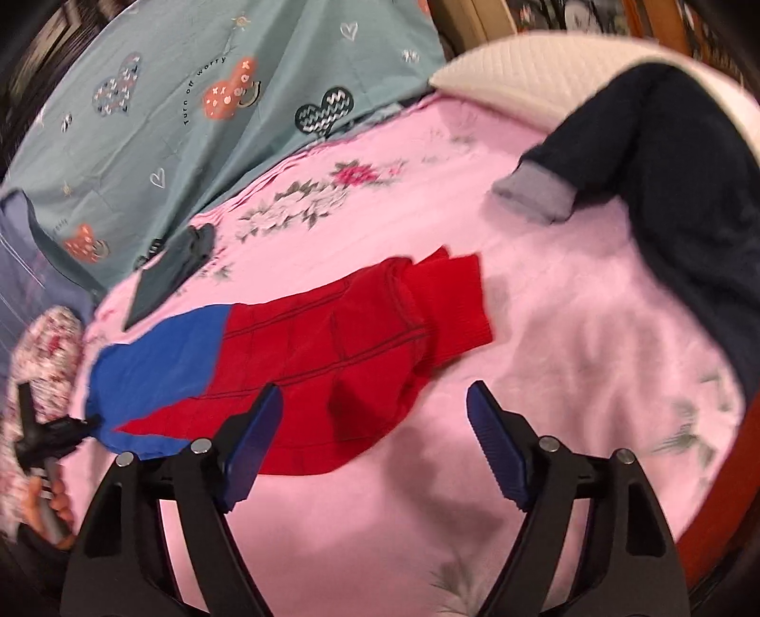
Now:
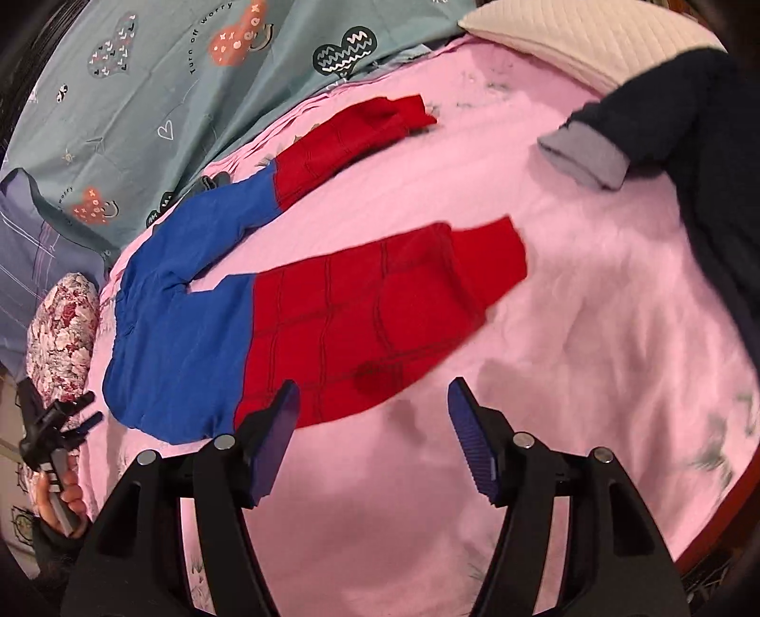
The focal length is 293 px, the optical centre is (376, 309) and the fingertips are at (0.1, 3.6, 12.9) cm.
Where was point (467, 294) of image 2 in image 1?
[420, 325]
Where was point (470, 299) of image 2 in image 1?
[423, 325]
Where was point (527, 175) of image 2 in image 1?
[481, 218]
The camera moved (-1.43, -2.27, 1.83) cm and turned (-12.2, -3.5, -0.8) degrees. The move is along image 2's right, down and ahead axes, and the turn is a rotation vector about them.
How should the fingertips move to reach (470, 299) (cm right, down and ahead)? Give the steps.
In image 1: (423, 325)
Lens distortion: small
With the camera's turn undone = (423, 325) rotated by (12.2, 3.5, 0.8) degrees = (442, 263)
Disparity in y = 263 - 299 = -36 px
Pixels from centre = 263 - 309 = -46 px
Depth = (focal length · move down - pixels from centre · move ahead) / disparity = (293 · (-2.27) - (-46) · 1.83) / (-36) = (-665.11 - (-84.18)) / (-36) = -580.93 / (-36) = 16.1 cm
Right of the camera ≈ 5.4 cm
Down from the camera ≈ -0.6 cm
From the fingertips = (right, down, depth) - fingertips = (5.4, -0.6, 16.1) - (0.1, 3.6, 12.9) = (5.3, -4.2, 3.2) cm
Between the fingers? no
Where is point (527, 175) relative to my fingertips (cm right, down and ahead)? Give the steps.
In image 1: (481, 218)
Lens distortion: too large to triangulate
Depth by eye ≈ 22.0 cm
Right of the camera ≈ 13.8 cm
Down from the camera ≈ -12.2 cm
From the fingertips = (right, down, depth) - fingertips = (13.8, -12.2, 22.0) - (0.1, 3.6, 12.9) = (13.7, -15.8, 9.1) cm
Between the fingers? no
